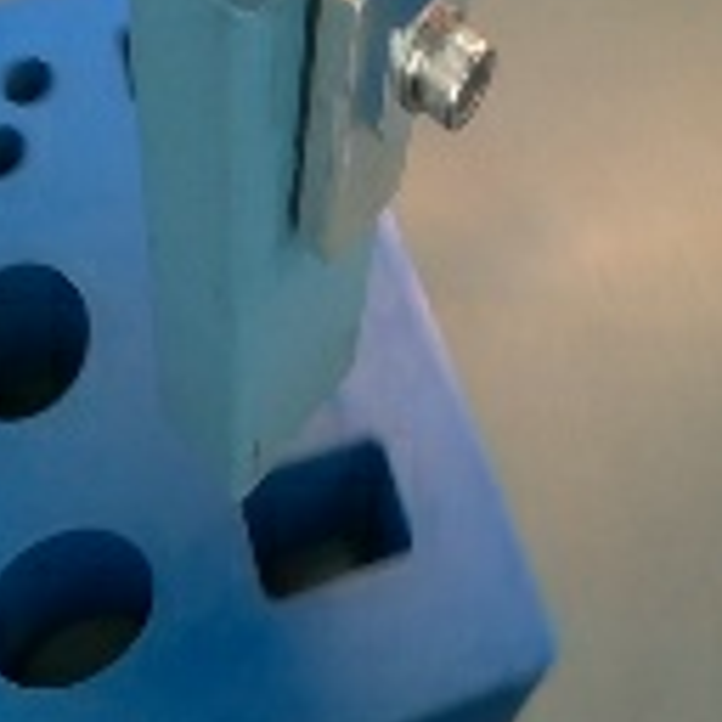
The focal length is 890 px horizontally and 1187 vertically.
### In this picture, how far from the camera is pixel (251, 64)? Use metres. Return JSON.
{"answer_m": 0.116}

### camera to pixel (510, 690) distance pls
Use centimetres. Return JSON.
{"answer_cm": 23.7}

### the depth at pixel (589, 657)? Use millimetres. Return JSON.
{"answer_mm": 293}

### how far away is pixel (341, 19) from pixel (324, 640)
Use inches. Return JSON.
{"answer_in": 5.7}

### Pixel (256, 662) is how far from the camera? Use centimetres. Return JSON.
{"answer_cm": 22.5}

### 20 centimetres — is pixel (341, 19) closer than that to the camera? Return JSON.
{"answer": true}

